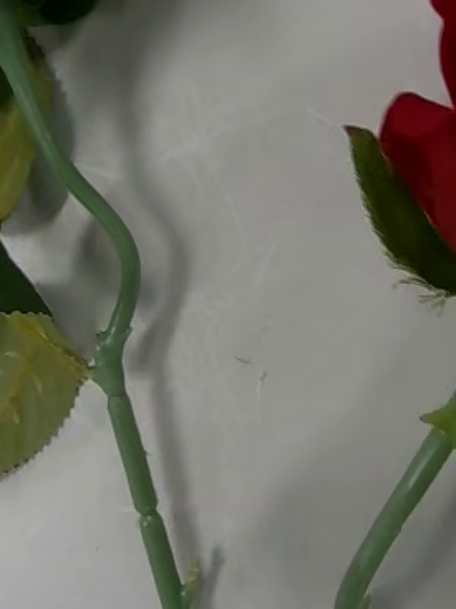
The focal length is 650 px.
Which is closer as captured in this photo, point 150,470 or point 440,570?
point 440,570

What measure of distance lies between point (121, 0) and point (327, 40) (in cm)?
5.3

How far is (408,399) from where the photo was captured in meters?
0.143

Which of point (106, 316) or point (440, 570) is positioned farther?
point (106, 316)

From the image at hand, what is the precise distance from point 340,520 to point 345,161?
0.082 metres

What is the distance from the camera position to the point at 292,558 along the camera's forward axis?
15.5 cm

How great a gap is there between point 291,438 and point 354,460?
0.015 m

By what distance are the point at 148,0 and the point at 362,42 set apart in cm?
5.3

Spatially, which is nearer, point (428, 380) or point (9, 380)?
point (428, 380)

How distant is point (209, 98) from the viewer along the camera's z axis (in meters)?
0.152

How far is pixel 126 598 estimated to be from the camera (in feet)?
0.560

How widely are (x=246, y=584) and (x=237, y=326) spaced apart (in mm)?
64

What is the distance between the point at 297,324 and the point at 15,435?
0.083 m

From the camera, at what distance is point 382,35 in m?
0.138

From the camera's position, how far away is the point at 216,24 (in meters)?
0.150

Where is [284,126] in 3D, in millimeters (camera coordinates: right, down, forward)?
(13, -40, 147)

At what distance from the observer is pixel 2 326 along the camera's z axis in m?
0.173

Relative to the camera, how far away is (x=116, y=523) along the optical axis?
6.69 inches

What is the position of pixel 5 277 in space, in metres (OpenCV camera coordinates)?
(-0.046, -0.006, 0.135)

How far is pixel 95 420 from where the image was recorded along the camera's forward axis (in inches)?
6.67

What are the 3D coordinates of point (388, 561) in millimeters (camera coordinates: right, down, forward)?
(37, 58, 147)
